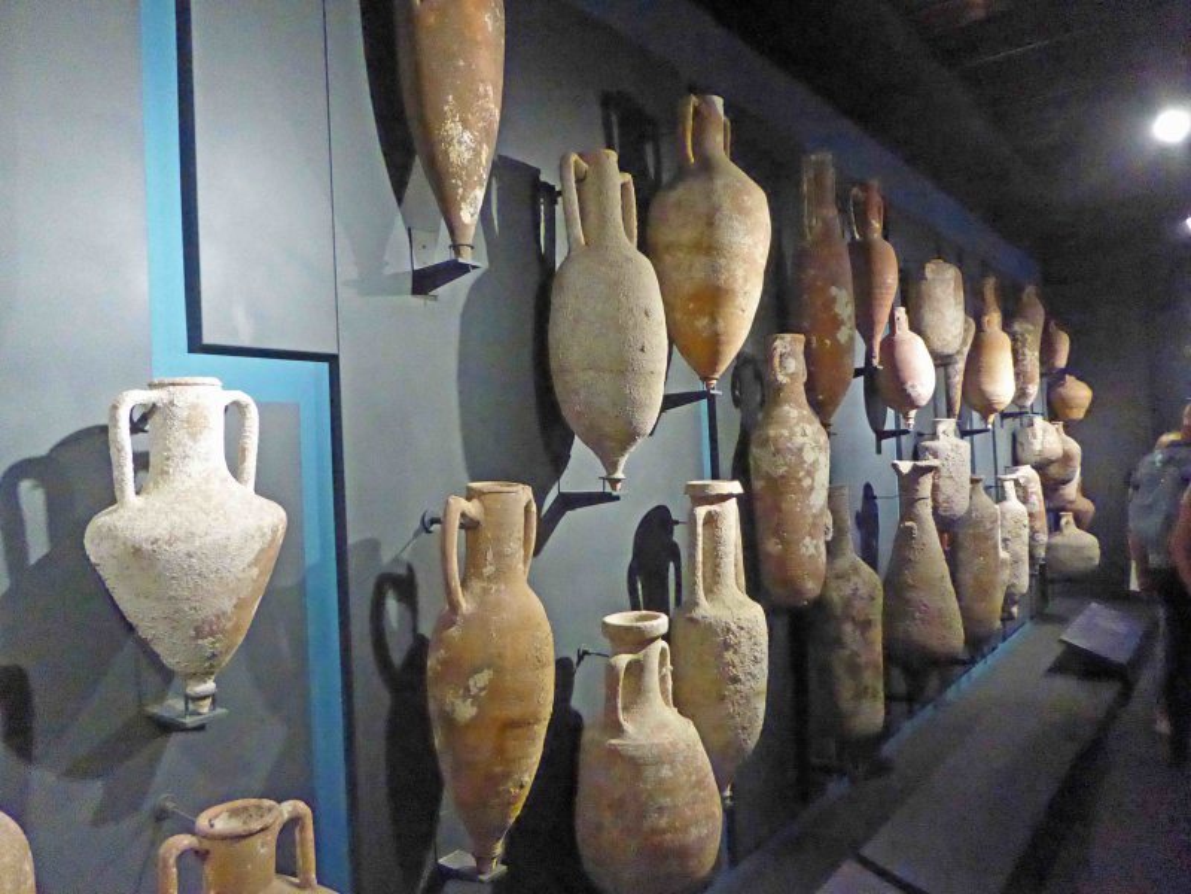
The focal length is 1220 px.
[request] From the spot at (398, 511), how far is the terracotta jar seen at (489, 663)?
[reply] Somewhere around 0.44 m.
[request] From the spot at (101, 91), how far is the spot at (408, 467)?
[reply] Somewhere around 1.10 m.
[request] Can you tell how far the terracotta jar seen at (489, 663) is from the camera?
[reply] Roughly 2.90 m.
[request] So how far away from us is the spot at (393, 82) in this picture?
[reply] Maybe 3.07 m.
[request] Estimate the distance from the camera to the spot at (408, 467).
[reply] Roughly 3.06 m from the viewpoint.
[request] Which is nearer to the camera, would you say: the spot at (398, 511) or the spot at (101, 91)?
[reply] Looks like the spot at (101, 91).
